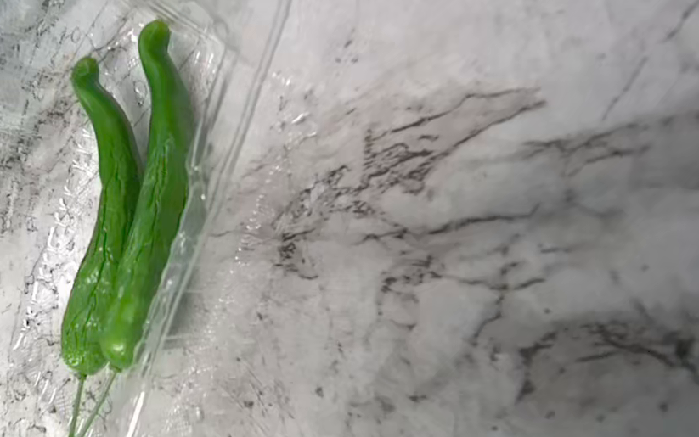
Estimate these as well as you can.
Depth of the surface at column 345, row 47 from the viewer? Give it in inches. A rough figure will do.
Around 7in.

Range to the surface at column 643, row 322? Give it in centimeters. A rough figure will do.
13cm from the camera.

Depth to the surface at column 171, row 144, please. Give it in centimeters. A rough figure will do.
The depth is 17cm.

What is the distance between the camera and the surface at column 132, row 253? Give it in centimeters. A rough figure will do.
Approximately 16cm.

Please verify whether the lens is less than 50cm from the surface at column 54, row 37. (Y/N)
Y

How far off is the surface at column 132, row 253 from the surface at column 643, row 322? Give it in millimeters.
approx 121mm

